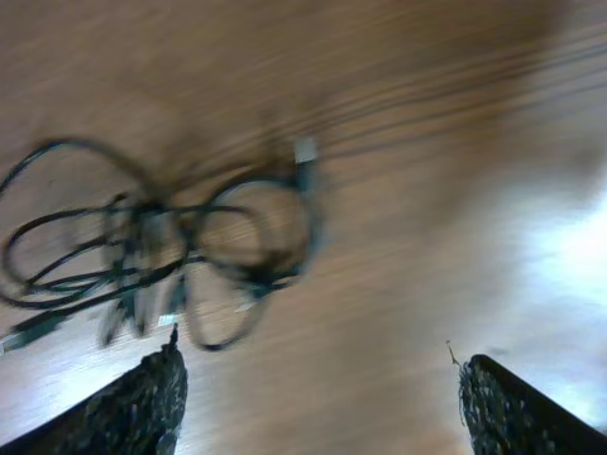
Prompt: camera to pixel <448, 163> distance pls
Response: About 0.25 metres from the camera.

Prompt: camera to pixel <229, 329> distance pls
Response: About 0.29 metres from the camera.

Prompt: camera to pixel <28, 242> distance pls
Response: About 0.26 metres from the camera.

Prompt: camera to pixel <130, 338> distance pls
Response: About 0.29 metres from the camera.

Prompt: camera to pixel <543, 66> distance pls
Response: About 0.23 metres from the camera.

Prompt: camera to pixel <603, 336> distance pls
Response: About 0.31 metres from the camera.

